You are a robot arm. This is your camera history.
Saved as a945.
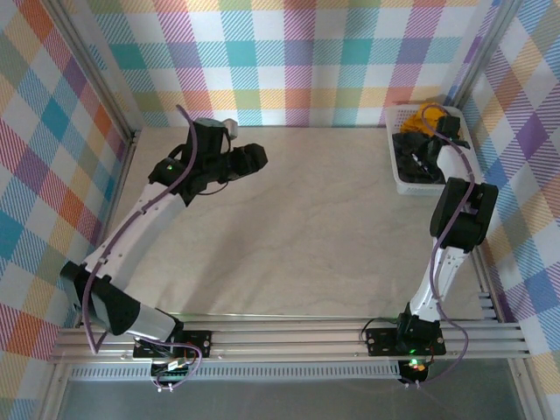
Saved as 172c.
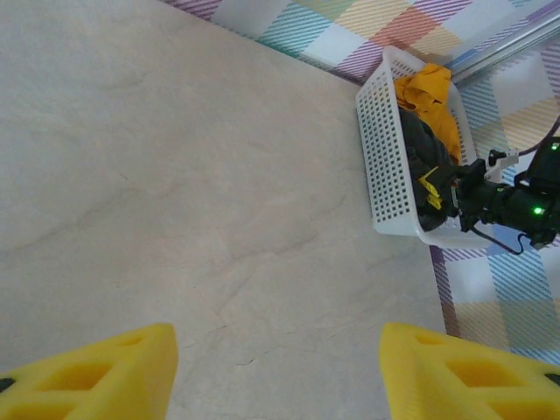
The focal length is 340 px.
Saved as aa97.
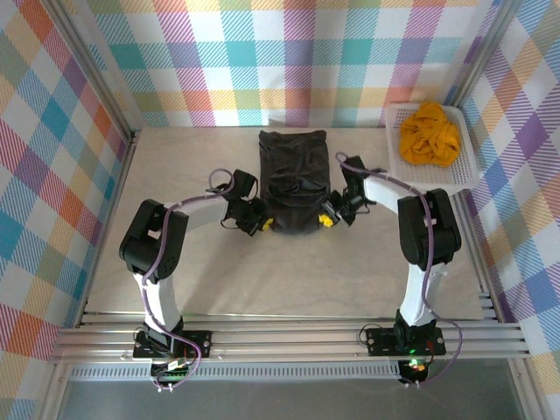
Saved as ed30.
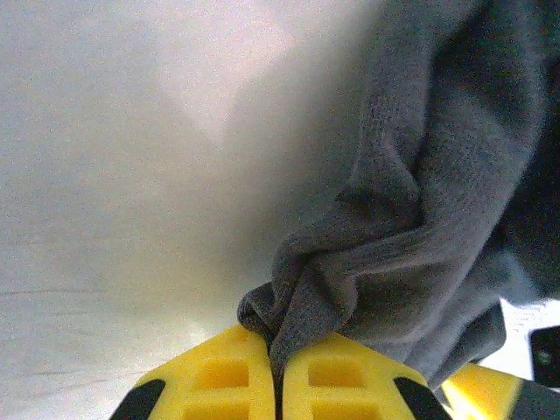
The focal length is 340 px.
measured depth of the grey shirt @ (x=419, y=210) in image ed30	82 mm
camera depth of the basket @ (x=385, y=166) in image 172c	570 mm
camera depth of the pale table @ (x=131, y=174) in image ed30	62 mm
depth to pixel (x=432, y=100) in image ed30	84 mm
